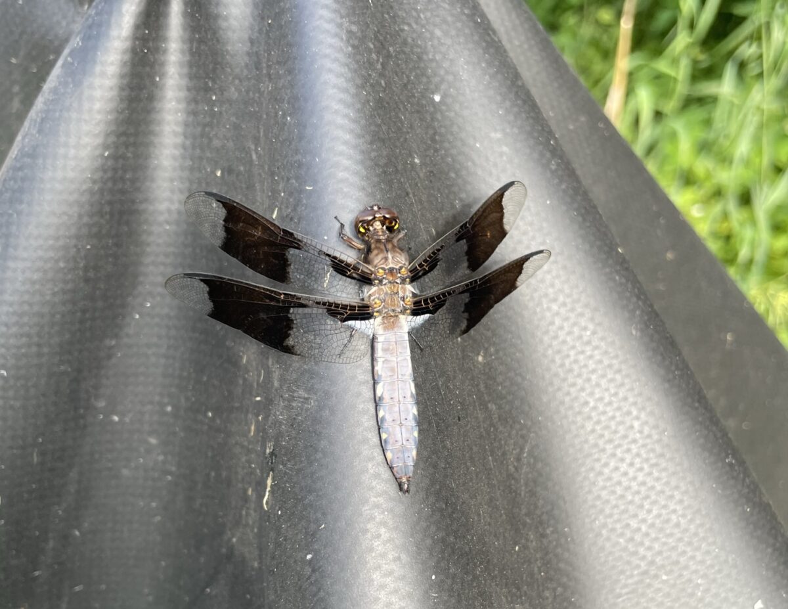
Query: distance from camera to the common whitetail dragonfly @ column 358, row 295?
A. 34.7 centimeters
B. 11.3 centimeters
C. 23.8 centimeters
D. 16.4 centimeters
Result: D.
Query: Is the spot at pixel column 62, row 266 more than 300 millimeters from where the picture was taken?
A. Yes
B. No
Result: B.
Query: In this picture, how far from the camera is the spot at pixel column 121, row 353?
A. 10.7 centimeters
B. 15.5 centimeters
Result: B.
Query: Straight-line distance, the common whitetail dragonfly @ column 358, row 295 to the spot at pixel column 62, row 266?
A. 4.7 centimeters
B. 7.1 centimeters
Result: A.
